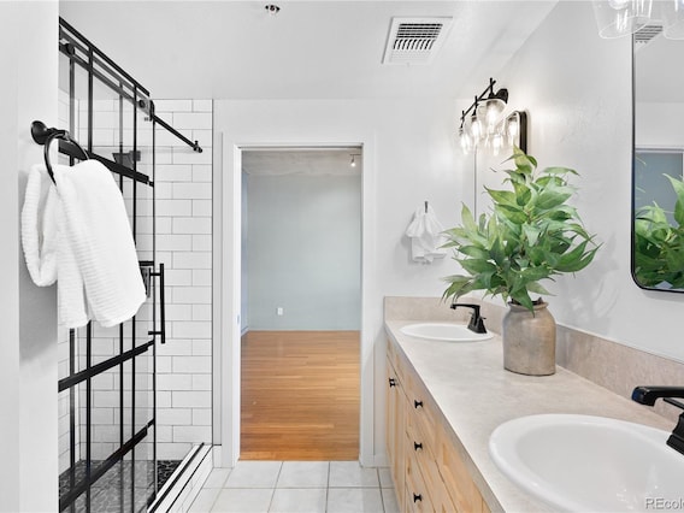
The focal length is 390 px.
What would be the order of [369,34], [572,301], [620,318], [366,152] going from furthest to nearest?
[366,152] > [369,34] > [572,301] > [620,318]

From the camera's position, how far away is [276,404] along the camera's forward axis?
3.51 meters

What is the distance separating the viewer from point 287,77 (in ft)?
7.29

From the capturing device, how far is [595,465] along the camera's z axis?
889 millimetres

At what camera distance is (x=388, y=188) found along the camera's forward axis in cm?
255

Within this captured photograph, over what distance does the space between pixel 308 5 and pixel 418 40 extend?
55 cm

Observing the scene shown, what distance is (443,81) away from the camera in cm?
227

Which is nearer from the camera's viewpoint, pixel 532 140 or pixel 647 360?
pixel 647 360

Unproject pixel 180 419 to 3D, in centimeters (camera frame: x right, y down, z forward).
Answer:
(-104, 105, 251)

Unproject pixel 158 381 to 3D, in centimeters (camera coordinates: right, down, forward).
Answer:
(-119, 81, 253)

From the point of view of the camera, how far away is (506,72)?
2.11m

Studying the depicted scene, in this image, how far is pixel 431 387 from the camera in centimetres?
124

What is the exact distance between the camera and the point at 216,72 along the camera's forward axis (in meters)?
2.16

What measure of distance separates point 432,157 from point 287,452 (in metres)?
2.20

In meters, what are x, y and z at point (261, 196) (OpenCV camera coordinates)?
(-1.34, -1.00, 6.54)

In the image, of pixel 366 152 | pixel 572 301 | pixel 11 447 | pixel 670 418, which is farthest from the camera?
pixel 366 152

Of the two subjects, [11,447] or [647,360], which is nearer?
[11,447]

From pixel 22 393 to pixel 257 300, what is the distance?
581cm

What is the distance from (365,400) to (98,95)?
7.09 ft

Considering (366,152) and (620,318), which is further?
(366,152)

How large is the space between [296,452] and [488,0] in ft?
8.98

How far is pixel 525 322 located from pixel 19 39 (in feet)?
5.09

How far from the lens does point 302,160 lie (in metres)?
5.52
